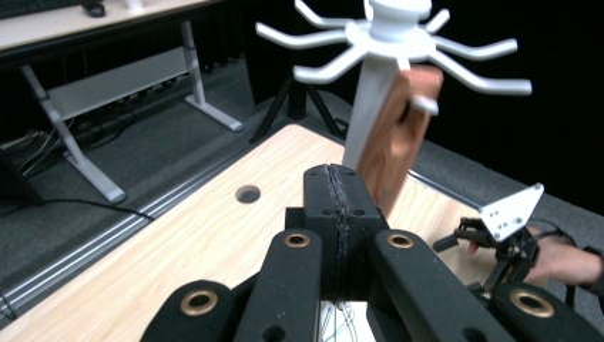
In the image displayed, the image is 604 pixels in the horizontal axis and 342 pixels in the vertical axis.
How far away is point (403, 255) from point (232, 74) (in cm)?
255.4

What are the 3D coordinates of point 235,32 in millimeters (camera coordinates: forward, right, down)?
(2507, -541, -1132)

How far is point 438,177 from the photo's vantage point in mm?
1560

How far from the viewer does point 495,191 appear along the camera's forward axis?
1.495 meters

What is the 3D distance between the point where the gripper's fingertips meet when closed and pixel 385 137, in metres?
0.033

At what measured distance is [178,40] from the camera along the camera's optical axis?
1821 millimetres

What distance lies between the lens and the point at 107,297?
0.459 meters

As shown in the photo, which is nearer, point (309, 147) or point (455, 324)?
point (455, 324)

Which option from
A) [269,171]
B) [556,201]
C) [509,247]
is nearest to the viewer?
[509,247]

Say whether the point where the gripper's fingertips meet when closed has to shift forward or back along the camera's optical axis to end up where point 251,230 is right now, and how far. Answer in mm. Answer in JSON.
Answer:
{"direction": "forward", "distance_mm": 442}

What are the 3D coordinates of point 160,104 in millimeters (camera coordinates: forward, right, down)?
(2063, -950, -445)

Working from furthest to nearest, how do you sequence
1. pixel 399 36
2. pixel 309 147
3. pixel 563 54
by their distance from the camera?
pixel 563 54
pixel 309 147
pixel 399 36

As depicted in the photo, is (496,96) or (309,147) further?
(496,96)

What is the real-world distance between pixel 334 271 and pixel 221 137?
72.64 inches

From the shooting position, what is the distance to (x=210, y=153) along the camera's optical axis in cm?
174.1

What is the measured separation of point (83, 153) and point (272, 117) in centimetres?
106.5

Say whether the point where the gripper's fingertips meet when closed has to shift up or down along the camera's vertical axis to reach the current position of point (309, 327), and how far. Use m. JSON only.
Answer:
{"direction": "down", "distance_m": 0.017}

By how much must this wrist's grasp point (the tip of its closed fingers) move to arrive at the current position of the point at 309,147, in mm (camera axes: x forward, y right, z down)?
(611, 8, -63)

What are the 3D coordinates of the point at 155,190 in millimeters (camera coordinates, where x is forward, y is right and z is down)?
(1530, -725, 94)

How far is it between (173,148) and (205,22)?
108.1cm

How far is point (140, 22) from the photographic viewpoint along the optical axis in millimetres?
1047

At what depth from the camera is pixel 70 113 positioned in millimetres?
1508

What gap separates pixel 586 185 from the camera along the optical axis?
1.220 metres

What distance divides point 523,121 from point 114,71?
6.271ft

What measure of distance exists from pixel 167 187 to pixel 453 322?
165.6cm

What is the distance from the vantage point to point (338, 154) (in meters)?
0.713

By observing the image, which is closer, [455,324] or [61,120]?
[455,324]
